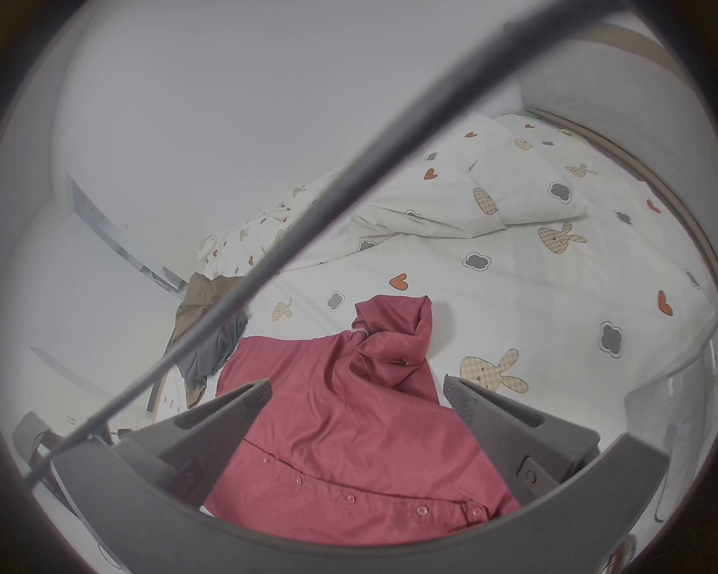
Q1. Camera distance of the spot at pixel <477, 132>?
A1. around 40.5 centimetres

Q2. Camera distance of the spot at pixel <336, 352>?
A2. around 30.9 centimetres

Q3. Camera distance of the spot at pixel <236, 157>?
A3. around 75.1 centimetres

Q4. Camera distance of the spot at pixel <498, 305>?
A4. around 23.6 centimetres

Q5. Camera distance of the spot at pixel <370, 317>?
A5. around 24.6 centimetres

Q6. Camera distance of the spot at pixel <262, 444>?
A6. around 27.6 centimetres

